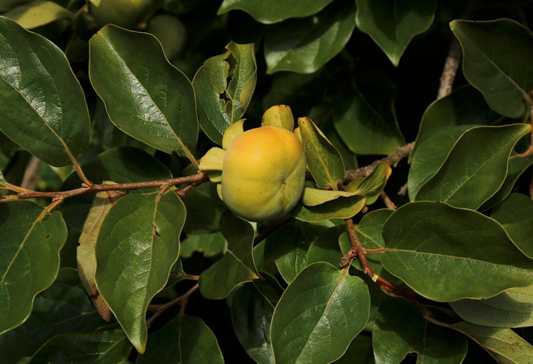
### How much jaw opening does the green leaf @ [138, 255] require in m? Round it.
0.05

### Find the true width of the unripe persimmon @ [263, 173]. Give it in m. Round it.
0.06

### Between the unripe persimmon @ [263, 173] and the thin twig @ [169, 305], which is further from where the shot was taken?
thin twig

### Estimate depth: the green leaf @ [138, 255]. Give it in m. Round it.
0.55

